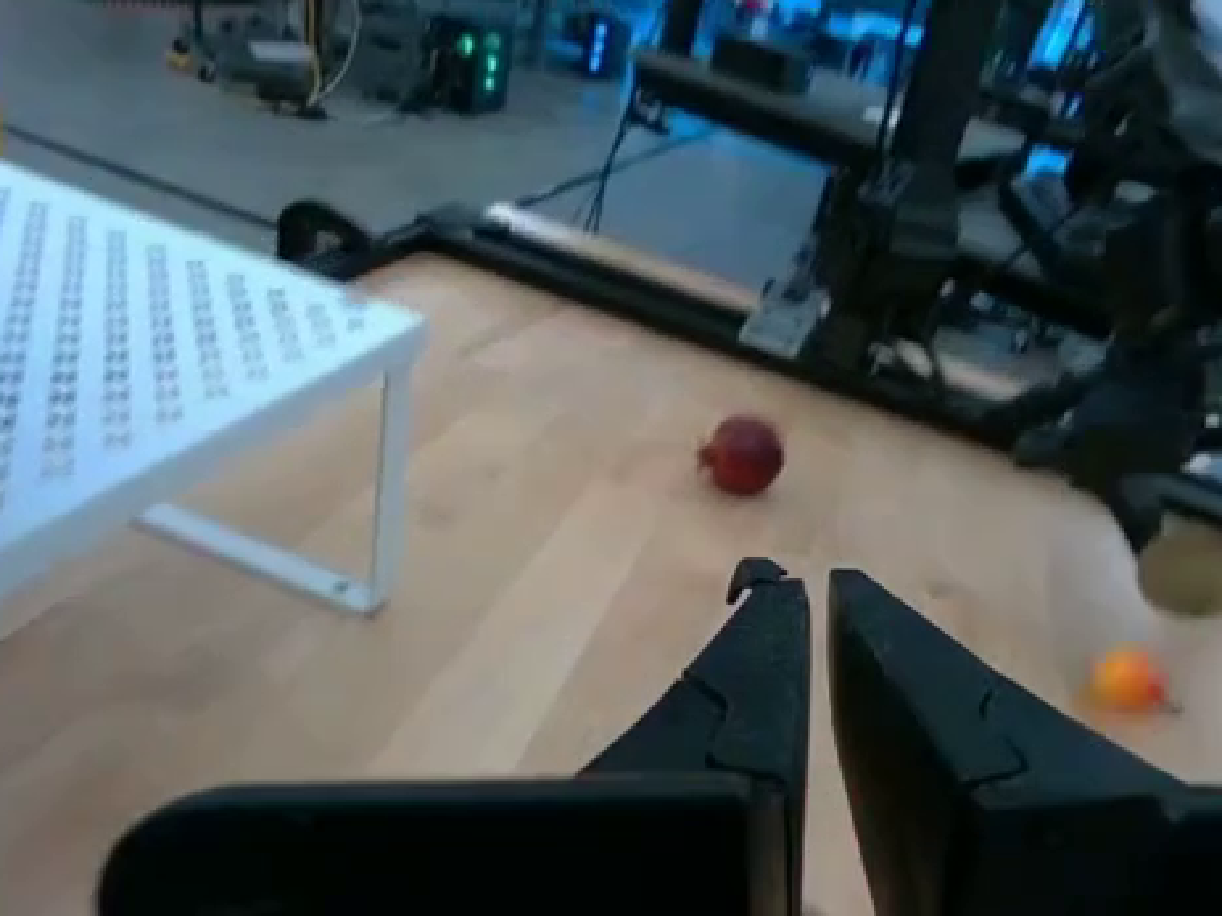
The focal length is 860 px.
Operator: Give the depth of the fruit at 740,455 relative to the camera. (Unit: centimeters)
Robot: ~51.3cm
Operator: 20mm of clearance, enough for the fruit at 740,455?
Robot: no
